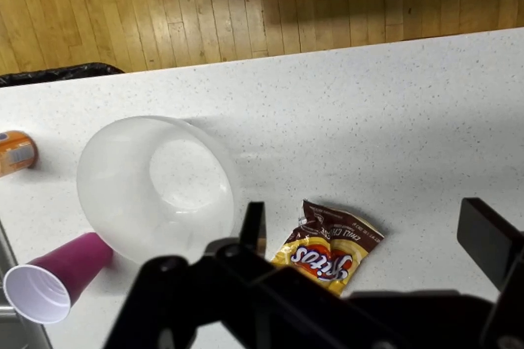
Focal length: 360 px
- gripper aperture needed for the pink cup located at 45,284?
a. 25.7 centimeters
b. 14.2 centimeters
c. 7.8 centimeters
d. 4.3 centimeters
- c
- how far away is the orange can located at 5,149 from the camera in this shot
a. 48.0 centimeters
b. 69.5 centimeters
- a
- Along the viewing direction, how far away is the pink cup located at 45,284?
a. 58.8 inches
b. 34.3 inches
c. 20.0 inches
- c
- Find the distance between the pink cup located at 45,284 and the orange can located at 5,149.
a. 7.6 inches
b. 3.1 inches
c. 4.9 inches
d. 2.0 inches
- a
